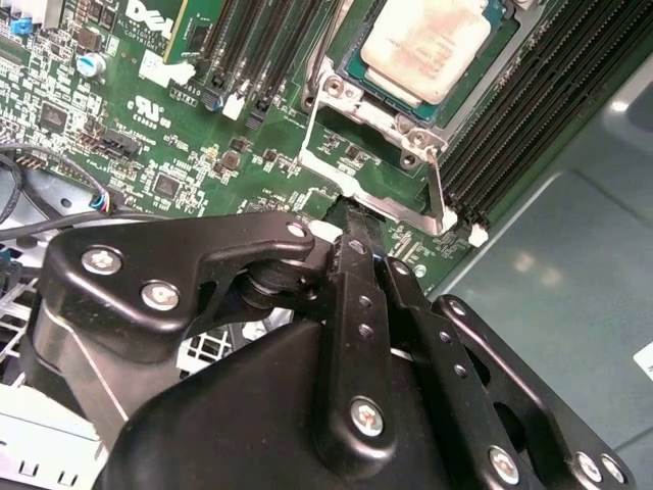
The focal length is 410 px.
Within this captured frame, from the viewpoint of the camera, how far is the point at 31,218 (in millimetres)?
216

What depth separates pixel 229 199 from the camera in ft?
0.700

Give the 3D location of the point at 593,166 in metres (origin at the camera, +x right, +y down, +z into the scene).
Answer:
(0.121, -0.034, 0.180)

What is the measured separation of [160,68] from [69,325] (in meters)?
0.147

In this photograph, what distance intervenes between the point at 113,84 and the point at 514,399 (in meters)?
0.198

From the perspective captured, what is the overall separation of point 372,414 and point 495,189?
17.4 cm

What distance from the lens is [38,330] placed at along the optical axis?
0.232 ft

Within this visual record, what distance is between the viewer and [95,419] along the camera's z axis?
0.065 metres

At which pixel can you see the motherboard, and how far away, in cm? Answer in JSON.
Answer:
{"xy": [172, 134], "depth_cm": 19.4}

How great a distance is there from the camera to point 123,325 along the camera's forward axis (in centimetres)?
6.4

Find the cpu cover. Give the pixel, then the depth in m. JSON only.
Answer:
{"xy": [349, 185], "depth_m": 0.170}

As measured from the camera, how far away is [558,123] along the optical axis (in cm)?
18.8

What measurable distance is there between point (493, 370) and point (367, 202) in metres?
0.083

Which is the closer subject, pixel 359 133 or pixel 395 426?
pixel 395 426

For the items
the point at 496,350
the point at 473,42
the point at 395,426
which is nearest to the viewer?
the point at 395,426

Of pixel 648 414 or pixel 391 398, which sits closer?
pixel 391 398

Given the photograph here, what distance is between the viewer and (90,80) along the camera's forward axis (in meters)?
0.181

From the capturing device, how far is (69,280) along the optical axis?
0.063 metres

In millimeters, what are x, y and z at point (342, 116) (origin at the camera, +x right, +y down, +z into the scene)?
(8, -59, 190)
